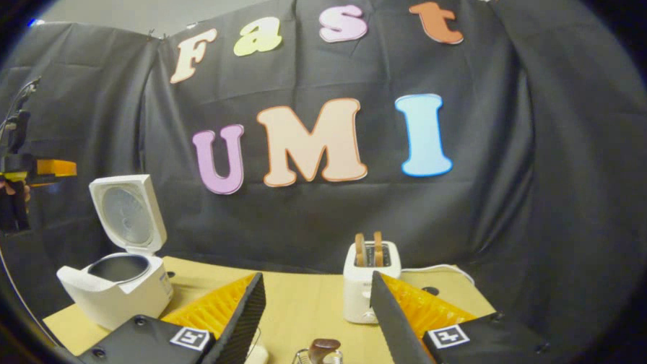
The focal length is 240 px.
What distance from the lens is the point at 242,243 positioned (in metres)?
0.88

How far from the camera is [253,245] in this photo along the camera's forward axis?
34.23 inches

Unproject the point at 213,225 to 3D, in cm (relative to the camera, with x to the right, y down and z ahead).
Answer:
(-47.1, 21.2, 89.7)

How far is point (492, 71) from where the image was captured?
2.047ft

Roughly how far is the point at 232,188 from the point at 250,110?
355 millimetres

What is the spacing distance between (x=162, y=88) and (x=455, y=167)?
1.41 metres

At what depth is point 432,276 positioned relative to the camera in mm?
638

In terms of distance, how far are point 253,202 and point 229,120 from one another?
387 mm

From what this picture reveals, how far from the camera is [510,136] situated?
636mm

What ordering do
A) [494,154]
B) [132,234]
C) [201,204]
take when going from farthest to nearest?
[201,204] > [494,154] > [132,234]

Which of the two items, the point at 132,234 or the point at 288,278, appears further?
the point at 288,278

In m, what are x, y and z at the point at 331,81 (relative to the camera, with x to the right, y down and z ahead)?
(0.032, -0.414, 0.768)

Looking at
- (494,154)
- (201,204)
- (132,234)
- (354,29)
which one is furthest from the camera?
(201,204)

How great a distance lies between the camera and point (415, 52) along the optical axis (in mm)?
697

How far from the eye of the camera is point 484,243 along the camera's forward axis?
0.67 m

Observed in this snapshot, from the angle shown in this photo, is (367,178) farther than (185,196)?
No

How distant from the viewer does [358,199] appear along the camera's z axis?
2.533 ft

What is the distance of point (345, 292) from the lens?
1.496 feet

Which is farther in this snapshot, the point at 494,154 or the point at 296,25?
the point at 296,25

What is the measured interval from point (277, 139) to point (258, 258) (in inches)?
21.29

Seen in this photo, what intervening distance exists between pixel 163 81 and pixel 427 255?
60.46 inches

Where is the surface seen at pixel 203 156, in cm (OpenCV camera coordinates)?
(-51.1, -12.5, 88.7)

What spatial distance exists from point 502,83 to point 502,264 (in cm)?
79.7
